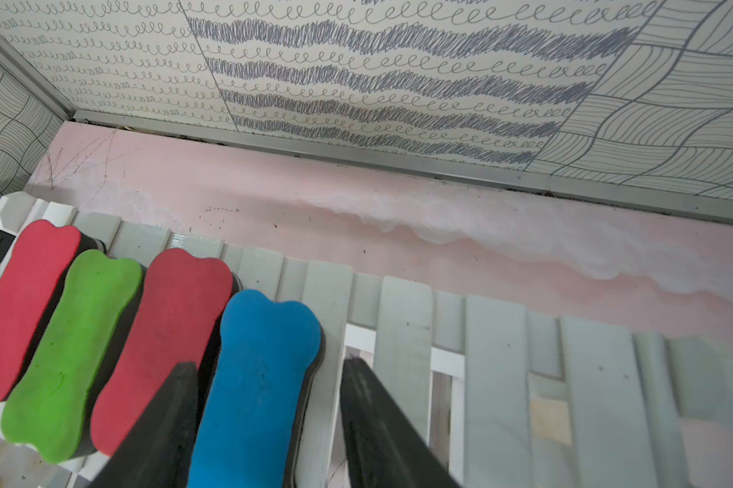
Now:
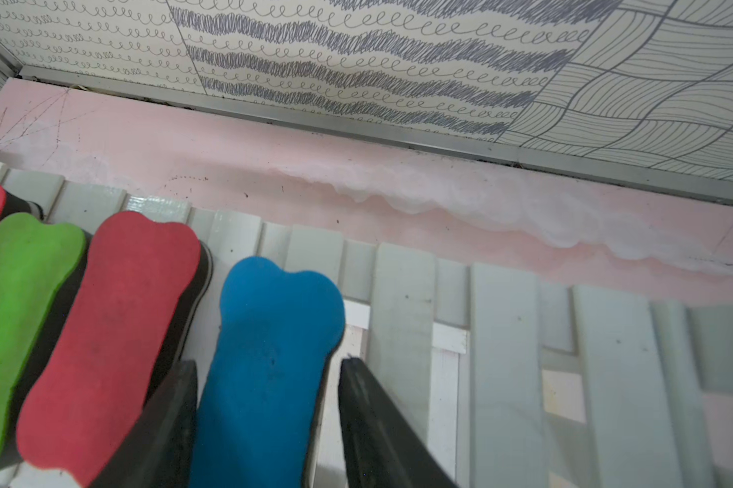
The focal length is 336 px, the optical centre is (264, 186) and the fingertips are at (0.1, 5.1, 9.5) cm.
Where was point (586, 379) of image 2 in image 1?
[571, 403]
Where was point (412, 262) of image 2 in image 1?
[413, 293]
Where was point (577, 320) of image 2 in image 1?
[564, 348]
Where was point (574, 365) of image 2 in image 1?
[561, 389]
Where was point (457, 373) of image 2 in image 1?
[454, 395]
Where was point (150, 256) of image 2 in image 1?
[192, 285]
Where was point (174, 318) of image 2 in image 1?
[211, 336]
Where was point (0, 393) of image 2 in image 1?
[78, 394]
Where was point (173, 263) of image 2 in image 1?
[210, 292]
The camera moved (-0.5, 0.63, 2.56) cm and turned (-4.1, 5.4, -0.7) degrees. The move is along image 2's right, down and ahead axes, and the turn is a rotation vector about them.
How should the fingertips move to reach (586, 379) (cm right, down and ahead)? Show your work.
Match in image 1: (571, 403)
Lens distortion: small
With the camera's turn undone = (571, 403) rotated by (4.1, -5.4, 0.7) degrees = (505, 359)
Disparity in x = 505 − 586 = -81 px
Pixels from centre = 505 − 264 = 241 px
Depth = (focal length × move right − pixels from centre × move ahead) / disparity = (336 × (-0.5) − 241 × 2.56) / (-81) = (-168 − 616.96) / (-81) = -784.96 / (-81) = 9.7 cm
Right of the camera ≈ 9.3 cm
Down from the camera ≈ 5.2 cm
From the fingertips = (right, down, depth) − fingertips = (9.3, 5.2, 9.7) − (0.1, 5.1, 9.5) = (9.2, 0.1, 0.2) cm
Would closing now pinch that exact spot? no
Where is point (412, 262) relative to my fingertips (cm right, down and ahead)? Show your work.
Match in image 1: (413, 293)
Lens distortion: small
With the camera's turn undone = (413, 293) rotated by (4.1, -5.4, 0.7) degrees = (373, 265)
Disparity in x = 373 − 412 = -39 px
Pixels from centre = 373 − 264 = 109 px
Depth = (focal length × move right − pixels from centre × move ahead) / disparity = (336 × (-0.5) − 109 × 2.56) / (-39) = (-168 − 279.04) / (-39) = -447.04 / (-39) = 11.5 cm
Right of the camera = (x − centre x) × depth / focal length = (412 − 264) × 11.5 / 336 = 5.1 cm
Down from the camera = (y − centre y) × depth / focal length = (262 − 186) × 11.5 / 336 = 2.6 cm
From the fingertips = (right, down, depth) − fingertips = (5.1, 2.6, 11.5) − (0.1, 5.1, 9.5) = (5.0, -2.5, 2.0) cm
Would closing now pinch that exact spot? no
